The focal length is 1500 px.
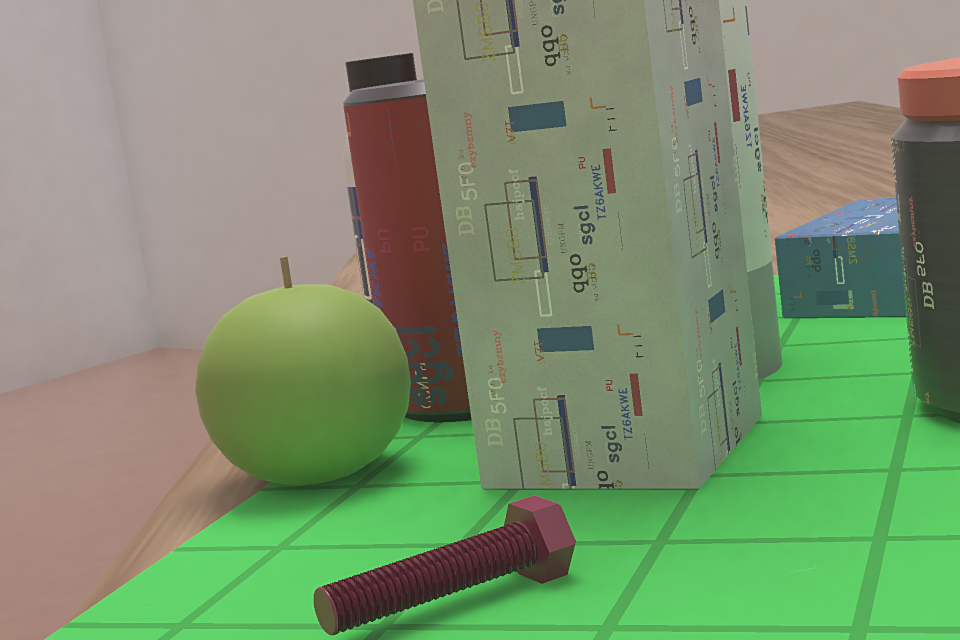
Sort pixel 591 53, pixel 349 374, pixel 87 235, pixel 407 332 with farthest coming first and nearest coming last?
pixel 87 235 → pixel 407 332 → pixel 349 374 → pixel 591 53

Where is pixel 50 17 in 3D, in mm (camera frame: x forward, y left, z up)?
(4350, 1247, 878)

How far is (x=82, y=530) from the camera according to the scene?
2788 millimetres

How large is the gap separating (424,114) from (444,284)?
0.197 ft

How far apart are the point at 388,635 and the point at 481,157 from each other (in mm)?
146

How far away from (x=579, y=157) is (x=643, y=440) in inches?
3.26

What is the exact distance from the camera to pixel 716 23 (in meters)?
0.464

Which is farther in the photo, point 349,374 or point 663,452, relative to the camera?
point 349,374

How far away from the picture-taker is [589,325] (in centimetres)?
42.8

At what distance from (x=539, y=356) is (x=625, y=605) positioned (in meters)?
0.105

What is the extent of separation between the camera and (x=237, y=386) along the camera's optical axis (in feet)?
1.504

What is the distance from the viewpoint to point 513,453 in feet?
1.467

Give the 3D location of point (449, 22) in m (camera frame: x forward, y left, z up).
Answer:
(0.425, 0.009, 0.084)

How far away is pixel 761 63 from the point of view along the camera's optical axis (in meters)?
3.078

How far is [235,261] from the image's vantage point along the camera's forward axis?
4.319 meters

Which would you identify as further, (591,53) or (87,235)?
(87,235)

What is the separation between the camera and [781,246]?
63.5cm

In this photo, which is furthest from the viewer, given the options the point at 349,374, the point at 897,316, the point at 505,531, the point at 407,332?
the point at 897,316

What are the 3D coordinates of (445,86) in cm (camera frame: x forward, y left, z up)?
(43.0, 1.0, 6.7)

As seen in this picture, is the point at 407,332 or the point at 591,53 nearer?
the point at 591,53

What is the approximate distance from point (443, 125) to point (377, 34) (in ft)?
11.150

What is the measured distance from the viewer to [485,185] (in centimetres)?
43.2

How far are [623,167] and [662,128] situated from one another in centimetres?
1.5
